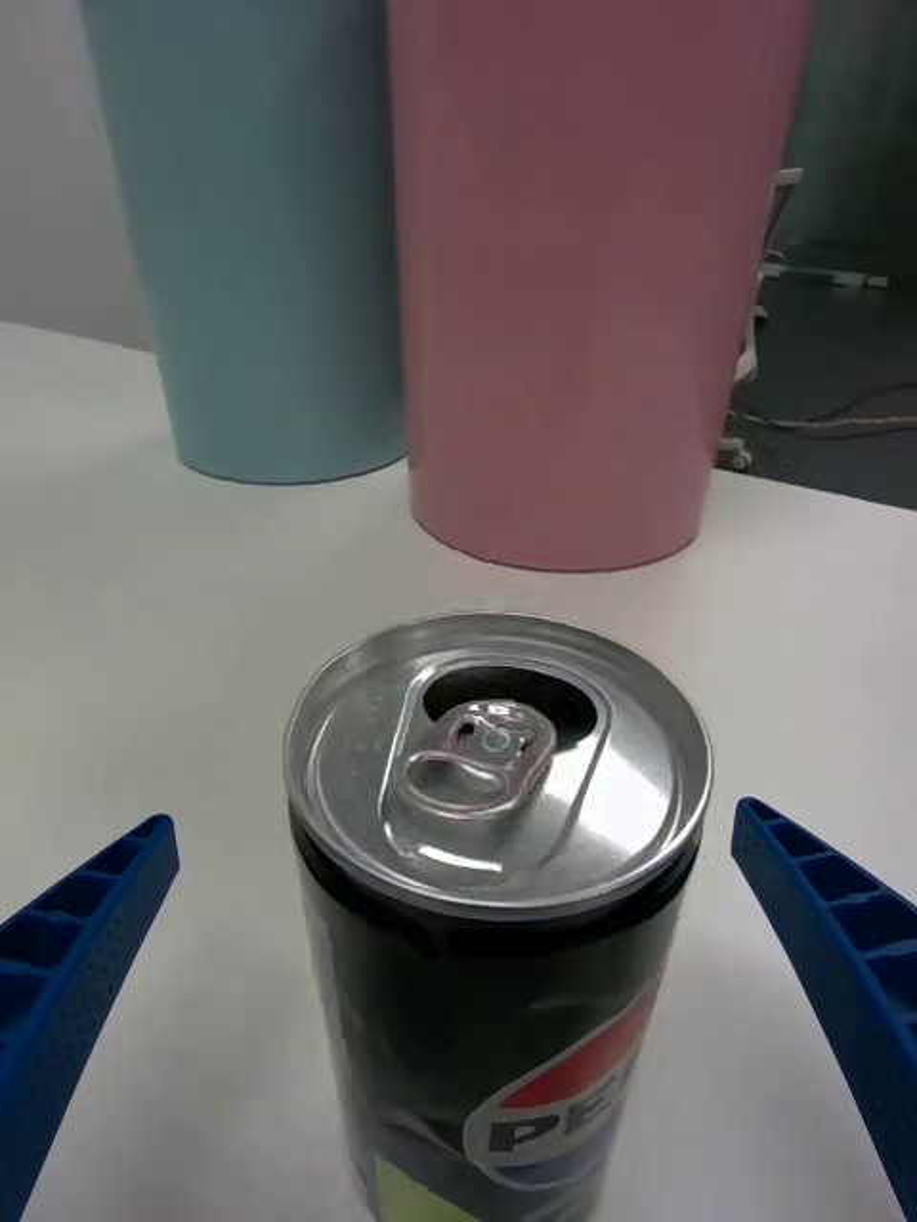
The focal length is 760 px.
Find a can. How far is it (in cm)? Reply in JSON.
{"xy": [495, 871], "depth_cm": 7.7}
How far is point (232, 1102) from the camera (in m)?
0.150
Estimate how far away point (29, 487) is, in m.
0.408
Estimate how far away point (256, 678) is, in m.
0.268
